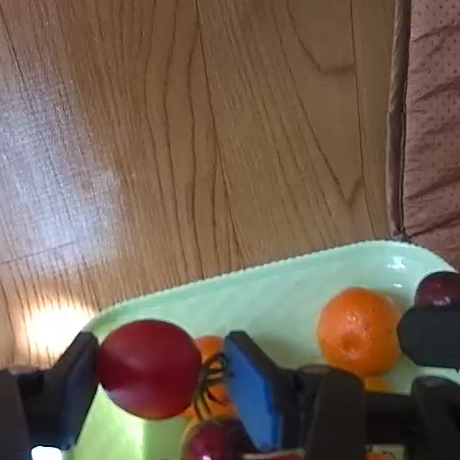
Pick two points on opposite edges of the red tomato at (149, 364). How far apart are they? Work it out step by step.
True span ~ 2.8 cm
Edge pixels: (149, 319), (149, 419)
Span in pixels = 419 - 319 = 100 px
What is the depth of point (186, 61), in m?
0.27
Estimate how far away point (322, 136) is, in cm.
30.9
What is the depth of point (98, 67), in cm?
25.5
